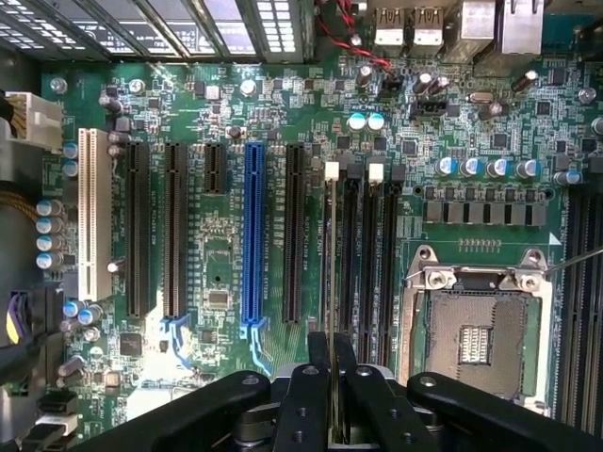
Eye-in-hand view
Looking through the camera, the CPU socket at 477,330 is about nineteen centimetres away.
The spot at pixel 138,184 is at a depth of nineteen centimetres.
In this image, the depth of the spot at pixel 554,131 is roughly nineteen centimetres.
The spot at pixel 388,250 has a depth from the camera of nineteen centimetres.
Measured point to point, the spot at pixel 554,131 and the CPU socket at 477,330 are eleven centimetres apart.
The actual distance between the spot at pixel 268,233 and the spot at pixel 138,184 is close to seven centimetres.
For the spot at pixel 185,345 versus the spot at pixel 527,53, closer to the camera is the spot at pixel 527,53.
